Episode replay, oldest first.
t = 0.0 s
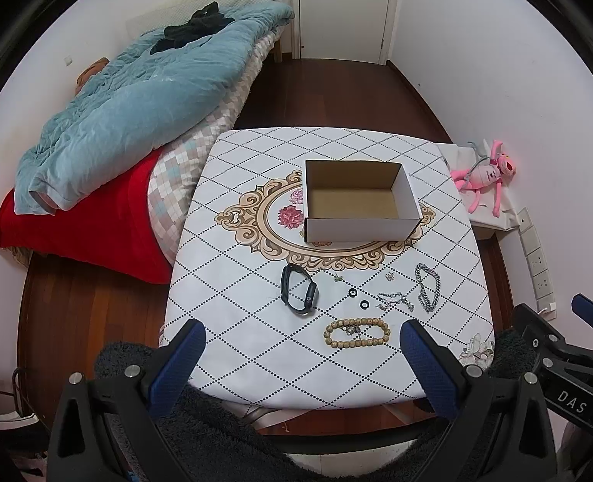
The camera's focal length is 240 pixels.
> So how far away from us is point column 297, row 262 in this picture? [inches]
14.6
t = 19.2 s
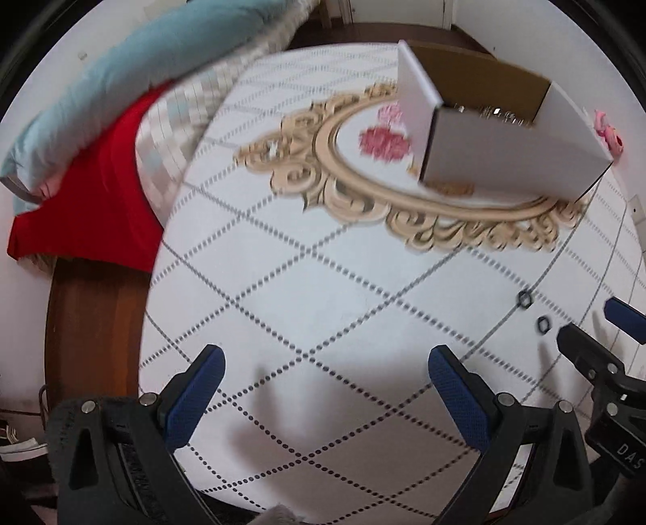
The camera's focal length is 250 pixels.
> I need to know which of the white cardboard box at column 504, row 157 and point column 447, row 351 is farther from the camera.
white cardboard box at column 504, row 157
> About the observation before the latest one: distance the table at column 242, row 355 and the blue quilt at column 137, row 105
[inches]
21.8
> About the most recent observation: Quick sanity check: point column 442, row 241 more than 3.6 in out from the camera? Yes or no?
Yes
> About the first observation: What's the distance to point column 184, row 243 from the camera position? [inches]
15.4
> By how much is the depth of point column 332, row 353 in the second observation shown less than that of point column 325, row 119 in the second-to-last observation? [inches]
44.7
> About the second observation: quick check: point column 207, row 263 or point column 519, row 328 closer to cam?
point column 519, row 328
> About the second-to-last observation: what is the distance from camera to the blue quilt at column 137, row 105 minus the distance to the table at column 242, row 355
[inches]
2.9
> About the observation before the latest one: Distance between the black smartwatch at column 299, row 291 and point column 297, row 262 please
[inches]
1.9
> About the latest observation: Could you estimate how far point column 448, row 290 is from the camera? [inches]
5.6
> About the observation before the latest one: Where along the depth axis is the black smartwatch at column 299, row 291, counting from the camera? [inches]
13.8
